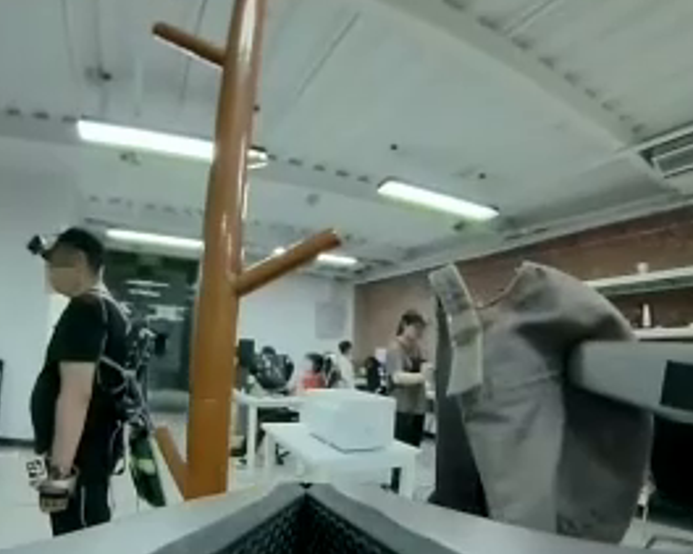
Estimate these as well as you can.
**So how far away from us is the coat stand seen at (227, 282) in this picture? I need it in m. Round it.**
0.3 m

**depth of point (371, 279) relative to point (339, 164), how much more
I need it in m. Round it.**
1.6 m

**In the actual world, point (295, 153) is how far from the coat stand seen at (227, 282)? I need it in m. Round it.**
3.2 m

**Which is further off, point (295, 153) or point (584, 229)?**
point (584, 229)

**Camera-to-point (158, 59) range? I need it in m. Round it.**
2.0 m

